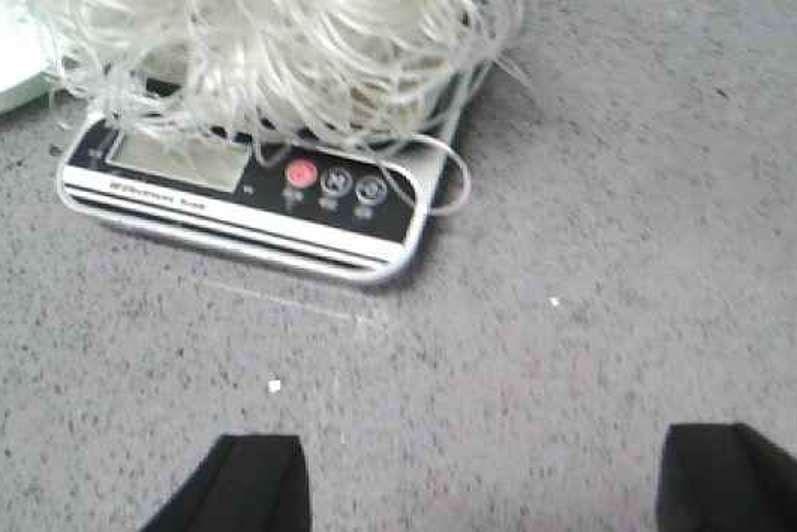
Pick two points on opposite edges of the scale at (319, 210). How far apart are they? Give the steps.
Actual size ≈ 14.7 cm
Edges: (57, 183), (427, 217)
Apparent size = sqrt((427 - 57)^2 + (217 - 183)^2) = 372 px
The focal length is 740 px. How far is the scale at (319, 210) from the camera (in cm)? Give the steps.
Depth = focal length * actual size / apparent size = 740 * 14.7 / 372 = 29.2 cm
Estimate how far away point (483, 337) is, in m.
0.288
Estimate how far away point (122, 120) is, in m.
0.304
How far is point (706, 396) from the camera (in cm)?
27.9
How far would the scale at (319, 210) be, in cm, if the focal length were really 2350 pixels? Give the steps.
Depth = focal length * actual size / apparent size = 2350 * 14.7 / 372 = 92.9 cm
